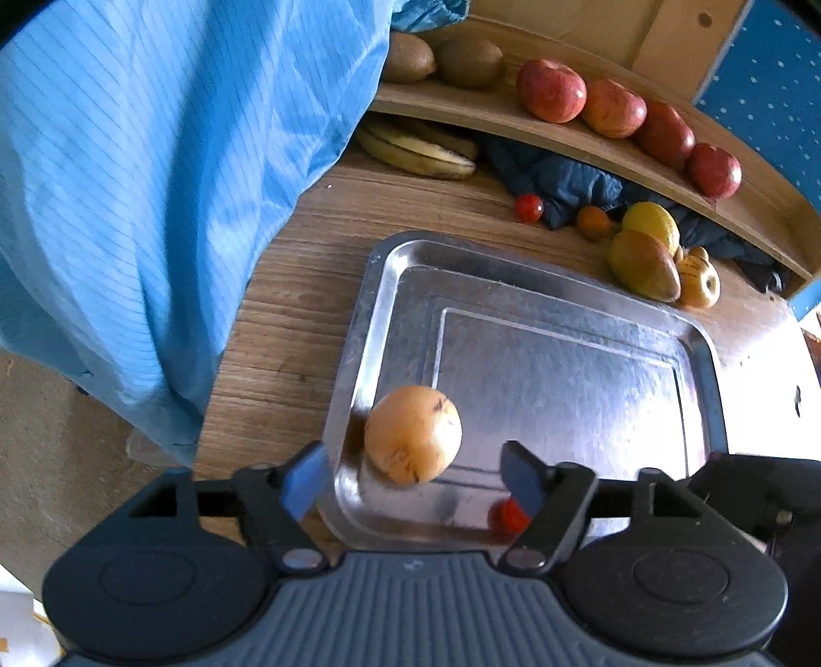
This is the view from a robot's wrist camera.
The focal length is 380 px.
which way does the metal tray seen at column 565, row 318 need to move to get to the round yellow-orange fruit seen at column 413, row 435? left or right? left
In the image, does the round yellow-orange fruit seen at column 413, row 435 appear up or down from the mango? down
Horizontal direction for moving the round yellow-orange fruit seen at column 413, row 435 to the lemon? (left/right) right
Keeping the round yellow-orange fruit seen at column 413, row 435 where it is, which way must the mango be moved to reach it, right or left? left
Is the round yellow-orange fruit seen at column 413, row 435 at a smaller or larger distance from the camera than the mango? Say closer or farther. closer
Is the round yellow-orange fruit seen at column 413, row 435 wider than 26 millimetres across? Yes
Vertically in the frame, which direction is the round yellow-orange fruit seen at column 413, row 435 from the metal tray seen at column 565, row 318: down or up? down
